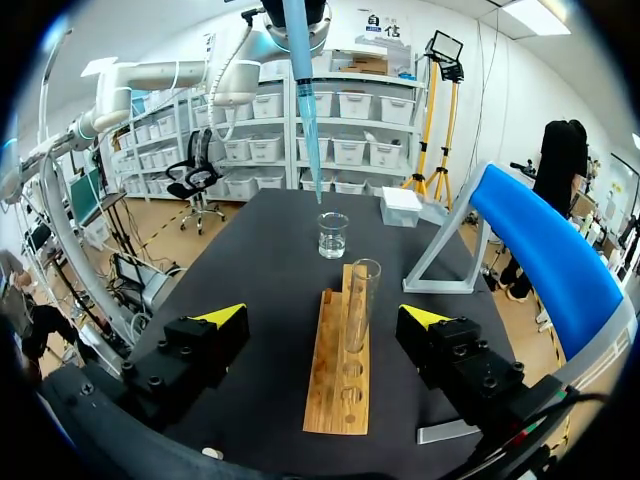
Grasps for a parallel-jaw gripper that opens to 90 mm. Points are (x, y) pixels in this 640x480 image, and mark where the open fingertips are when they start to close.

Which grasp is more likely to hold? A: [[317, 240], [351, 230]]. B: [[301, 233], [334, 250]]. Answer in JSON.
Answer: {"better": "A", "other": "slips"}

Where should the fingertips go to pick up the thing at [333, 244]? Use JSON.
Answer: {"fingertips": [[312, 231], [351, 232]]}

